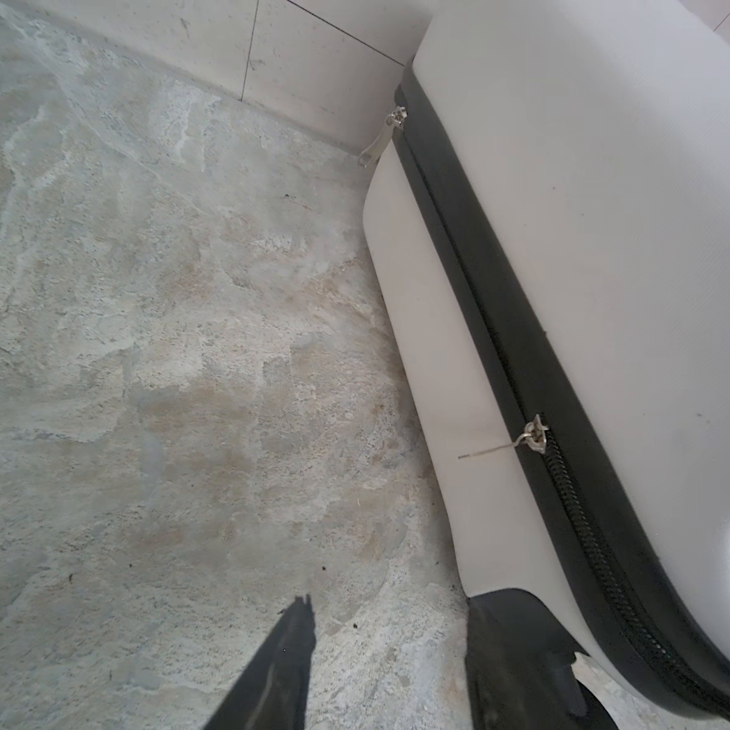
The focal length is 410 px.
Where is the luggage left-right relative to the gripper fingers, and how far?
right 8.8 cm
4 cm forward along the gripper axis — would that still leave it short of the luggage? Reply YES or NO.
YES
